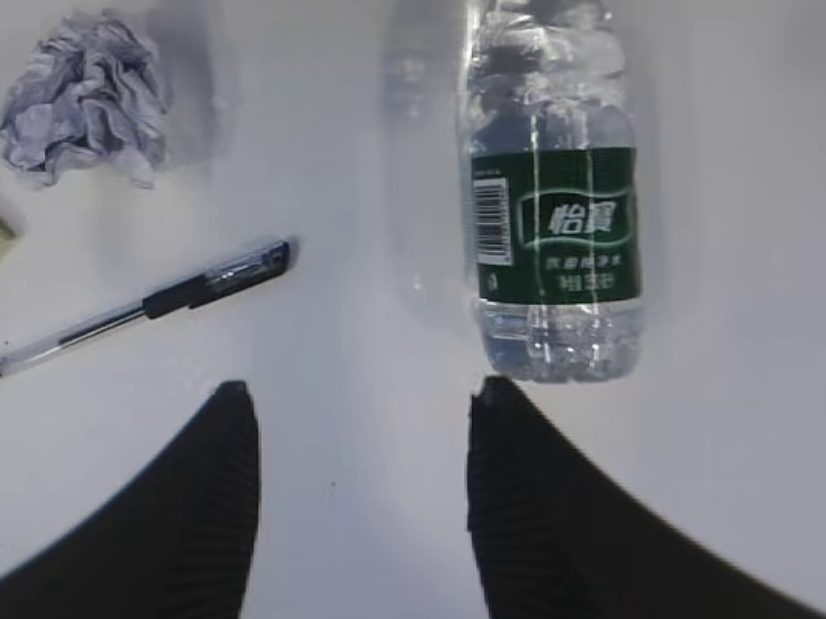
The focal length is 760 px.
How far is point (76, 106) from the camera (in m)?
0.298
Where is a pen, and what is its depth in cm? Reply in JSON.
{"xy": [255, 270], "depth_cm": 32.6}
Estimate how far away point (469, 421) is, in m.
0.297
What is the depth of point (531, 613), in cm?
8.5
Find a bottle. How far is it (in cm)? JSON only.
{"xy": [543, 116], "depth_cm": 26.5}
